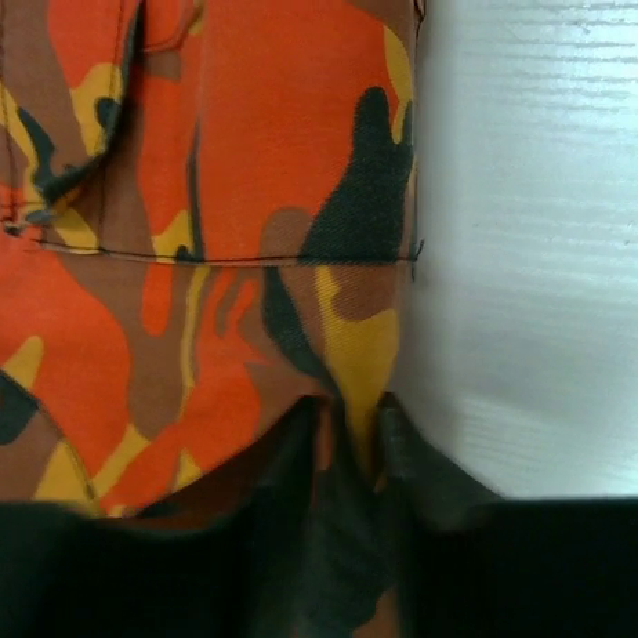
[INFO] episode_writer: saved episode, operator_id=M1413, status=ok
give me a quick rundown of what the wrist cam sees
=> A piece of camouflage fabric in orange, brown, yellow and dark green fills the left and middle of the view, with dark stitching across it. A shiny white surface shows on the right. The dark, blurry gripper is at the bottom, with its tips at the fabric.
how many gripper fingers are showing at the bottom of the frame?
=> Two gripper fingers are showing.
how far left-right is the cloth seen at (362, 374) relative to the hand
=> Right 0.4 cm
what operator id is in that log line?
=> The operator id is M1413.
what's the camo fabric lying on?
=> a white surface
Along the approach direction, how far must the gripper still advance to reach the cloth seen at (362, 374)?
=> 0.6 cm
